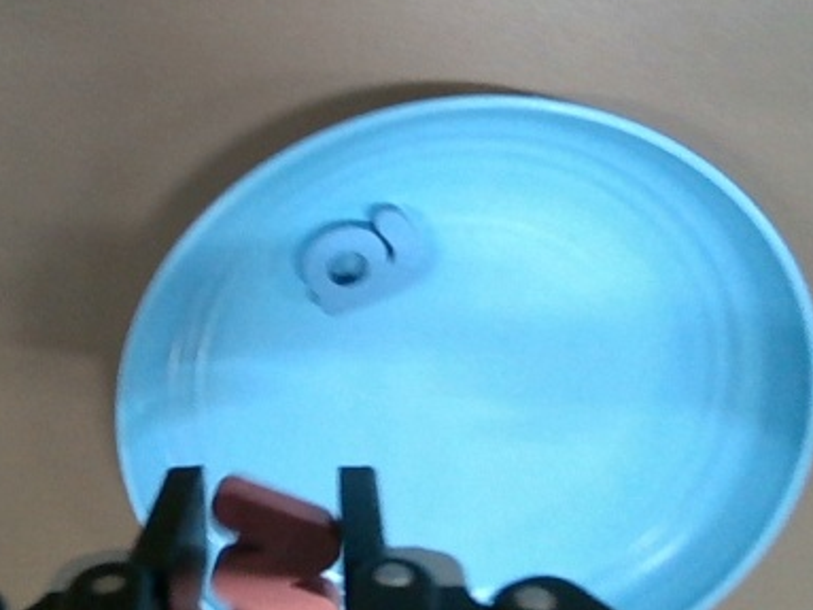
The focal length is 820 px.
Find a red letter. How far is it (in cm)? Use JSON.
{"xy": [272, 570], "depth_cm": 14.5}
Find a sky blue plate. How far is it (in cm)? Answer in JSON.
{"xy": [597, 334], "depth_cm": 24.0}
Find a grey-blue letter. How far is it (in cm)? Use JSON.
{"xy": [361, 260], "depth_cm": 22.8}
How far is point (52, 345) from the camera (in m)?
0.246
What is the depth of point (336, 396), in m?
0.246
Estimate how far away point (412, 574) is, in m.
0.116
